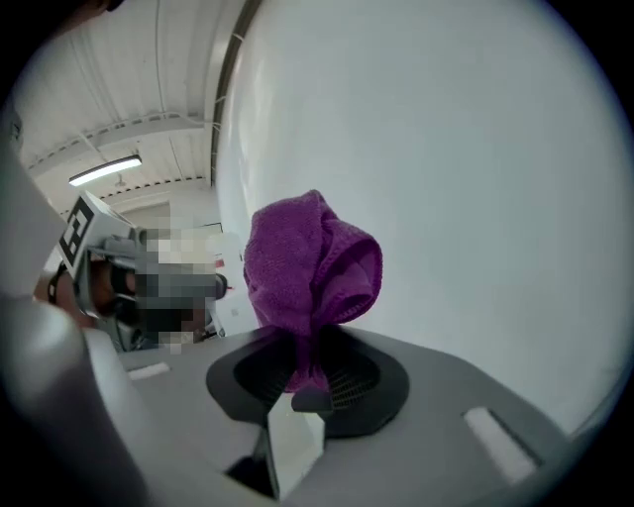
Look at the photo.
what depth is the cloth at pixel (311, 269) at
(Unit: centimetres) 9.3 centimetres
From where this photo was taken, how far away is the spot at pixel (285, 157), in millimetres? 354 millimetres
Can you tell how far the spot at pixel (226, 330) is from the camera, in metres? 1.081 metres
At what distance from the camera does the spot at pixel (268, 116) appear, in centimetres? 37.9 centimetres
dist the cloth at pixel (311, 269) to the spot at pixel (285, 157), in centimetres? 37.7 centimetres
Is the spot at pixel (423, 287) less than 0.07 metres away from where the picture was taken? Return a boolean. False
